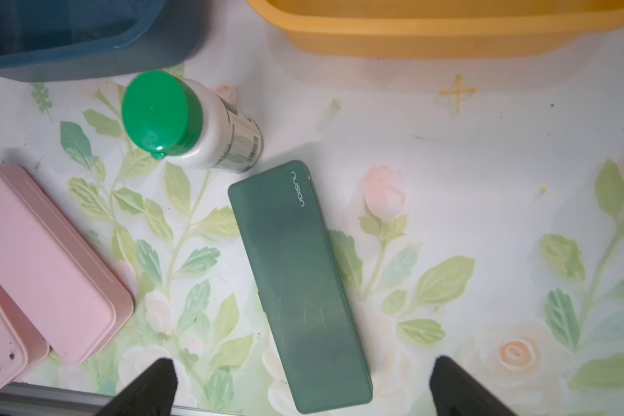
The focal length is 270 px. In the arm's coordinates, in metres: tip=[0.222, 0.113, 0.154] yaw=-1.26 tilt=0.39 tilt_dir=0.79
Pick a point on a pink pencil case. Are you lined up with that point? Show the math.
Pink pencil case: at (19, 234)
Where the gripper would land: (331, 262)
Gap right in the picture ~ -0.307 m
Gap up in the picture ~ 0.010 m
Picture right, in the arm's axes = (cos(yaw), sin(yaw)) = (cos(-1.26), sin(-1.26)) = (0.306, -0.952)
Picture up, in the arm's axes = (-sin(yaw), cos(yaw)) = (0.952, 0.306)
Move = gap right * picture right + gap up * picture up = -0.307 * (0.306, -0.952) + 0.010 * (0.952, 0.306) = (-0.084, 0.295) m
Target = tip + move = (0.222, 0.113) + (-0.084, 0.295) = (0.138, 0.408) m
Length of the move = sqrt((-0.084)**2 + 0.295**2) = 0.307 m
Lined up (within 0.02 m)? 0.307 >= 0.02, so no
